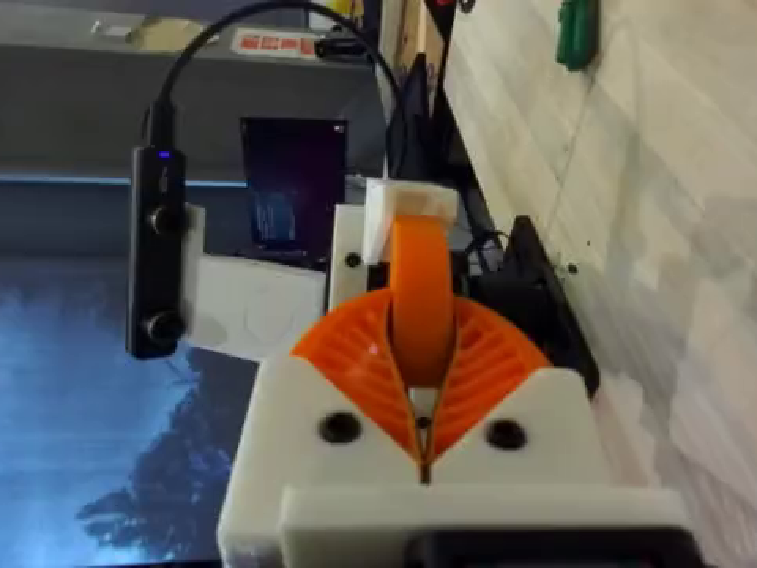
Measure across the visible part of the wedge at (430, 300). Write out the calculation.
True size: about 2.0 cm
Edge pixels: (391, 300), (454, 300)
Apparent size = 454 - 391 = 63 px
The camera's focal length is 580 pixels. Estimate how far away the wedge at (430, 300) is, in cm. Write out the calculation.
Depth = focal length * true size / apparent size = 580 * 2.0 / 63 = 18.4 cm
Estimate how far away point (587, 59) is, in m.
0.430
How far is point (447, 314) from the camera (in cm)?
17.8
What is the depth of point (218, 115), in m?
3.489
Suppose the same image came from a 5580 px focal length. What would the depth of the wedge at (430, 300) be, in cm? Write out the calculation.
Depth = focal length * true size / apparent size = 5580 * 2.0 / 63 = 177.1 cm
